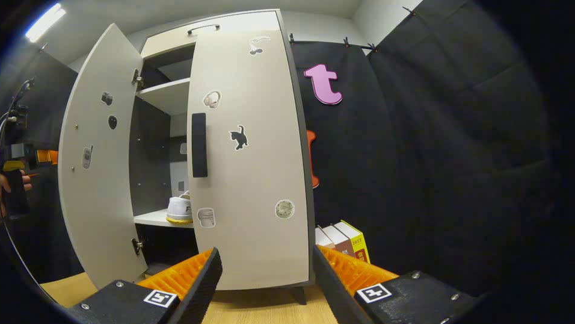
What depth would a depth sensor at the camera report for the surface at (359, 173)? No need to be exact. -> approx. 0.94 m
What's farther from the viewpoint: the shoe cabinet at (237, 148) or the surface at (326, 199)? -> the surface at (326, 199)
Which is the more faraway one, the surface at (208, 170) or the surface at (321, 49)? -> the surface at (321, 49)
